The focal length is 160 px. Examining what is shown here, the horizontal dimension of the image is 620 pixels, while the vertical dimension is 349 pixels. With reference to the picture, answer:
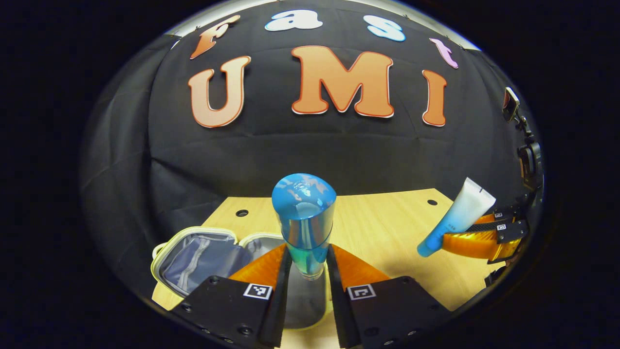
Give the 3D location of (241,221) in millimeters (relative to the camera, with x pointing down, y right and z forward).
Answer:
(208, -272, 541)

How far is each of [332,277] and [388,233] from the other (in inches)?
17.38

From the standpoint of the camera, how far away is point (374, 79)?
0.426 m

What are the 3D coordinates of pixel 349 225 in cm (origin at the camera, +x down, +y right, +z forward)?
(19.9, 13.6, 49.8)

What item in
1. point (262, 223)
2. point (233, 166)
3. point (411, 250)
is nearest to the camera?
point (411, 250)

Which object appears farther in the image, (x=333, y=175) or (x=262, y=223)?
(x=333, y=175)

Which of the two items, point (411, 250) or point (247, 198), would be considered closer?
point (411, 250)

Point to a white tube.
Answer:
[457,216]

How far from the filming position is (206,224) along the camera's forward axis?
0.496 metres

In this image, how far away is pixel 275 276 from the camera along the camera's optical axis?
3.18 inches

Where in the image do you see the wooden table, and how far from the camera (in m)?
(383, 228), 0.453 m

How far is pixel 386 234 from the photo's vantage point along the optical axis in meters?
0.419

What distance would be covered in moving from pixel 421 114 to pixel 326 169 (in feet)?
1.660

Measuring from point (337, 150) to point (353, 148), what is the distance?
0.062 metres

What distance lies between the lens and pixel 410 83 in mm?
416

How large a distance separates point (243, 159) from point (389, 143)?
0.602m

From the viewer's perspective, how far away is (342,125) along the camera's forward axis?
1.731ft

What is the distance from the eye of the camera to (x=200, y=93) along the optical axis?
1.387ft

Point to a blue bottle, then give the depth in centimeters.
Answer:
(304, 218), 7.3 centimeters

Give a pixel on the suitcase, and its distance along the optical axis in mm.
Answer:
[193,255], 294 mm

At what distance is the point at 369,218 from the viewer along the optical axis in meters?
0.519
